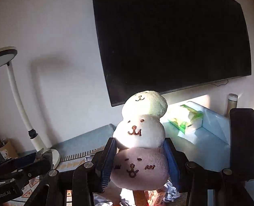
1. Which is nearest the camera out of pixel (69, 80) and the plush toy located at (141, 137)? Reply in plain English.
Pretty sure it's the plush toy located at (141, 137).
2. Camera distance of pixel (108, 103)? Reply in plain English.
Approximately 19.6 inches.
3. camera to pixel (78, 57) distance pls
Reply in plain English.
It's roughly 16.5 inches from the lens.
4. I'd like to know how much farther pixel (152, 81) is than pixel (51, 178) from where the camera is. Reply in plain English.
Around 13.3 inches, I think.
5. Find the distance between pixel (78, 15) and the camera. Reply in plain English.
The camera is 14.3 inches from pixel (78, 15).
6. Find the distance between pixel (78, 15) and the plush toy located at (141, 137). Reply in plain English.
Best guess: 19.4 inches.
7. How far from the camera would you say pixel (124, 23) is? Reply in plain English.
It's 12.7 inches away.
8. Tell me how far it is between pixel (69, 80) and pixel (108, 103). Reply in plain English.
About 7.1 inches.
